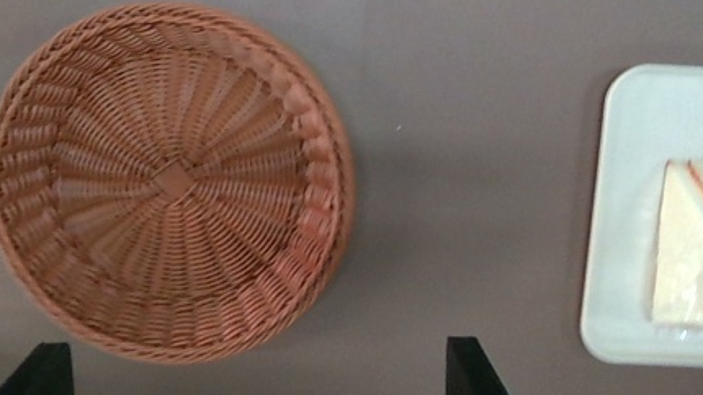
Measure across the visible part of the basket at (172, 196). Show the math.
Physical span: about 28.7 cm
Opposite edges: (169, 4), (169, 361)
Apparent span = 361 - 4 = 357 px
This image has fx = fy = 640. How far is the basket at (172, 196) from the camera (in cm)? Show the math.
Depth = focal length * physical span / apparent span = 640 * 28.7 / 357 = 51.5 cm
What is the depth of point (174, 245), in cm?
55.0
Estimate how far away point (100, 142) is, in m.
0.542
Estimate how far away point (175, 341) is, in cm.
52.4
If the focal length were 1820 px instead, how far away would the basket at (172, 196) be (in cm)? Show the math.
Depth = focal length * physical span / apparent span = 1820 * 28.7 / 357 = 146.3 cm
